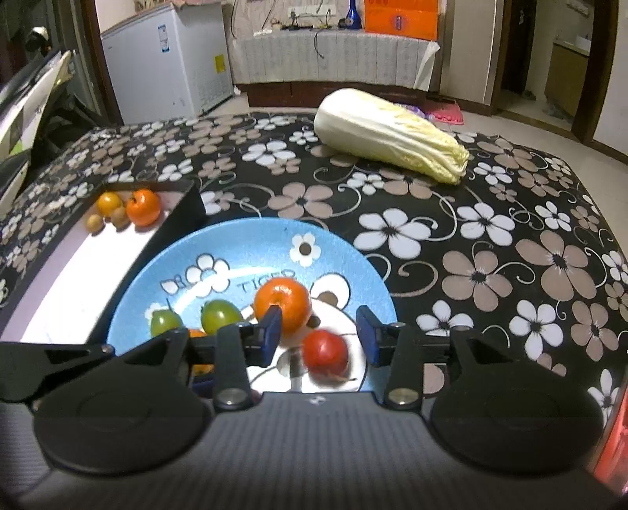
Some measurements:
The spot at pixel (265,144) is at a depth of 42.2 cm.
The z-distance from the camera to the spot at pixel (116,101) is 173.5 cm.
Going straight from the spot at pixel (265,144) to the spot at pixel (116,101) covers 225.9 cm.
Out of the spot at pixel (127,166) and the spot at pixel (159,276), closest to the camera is the spot at pixel (159,276).
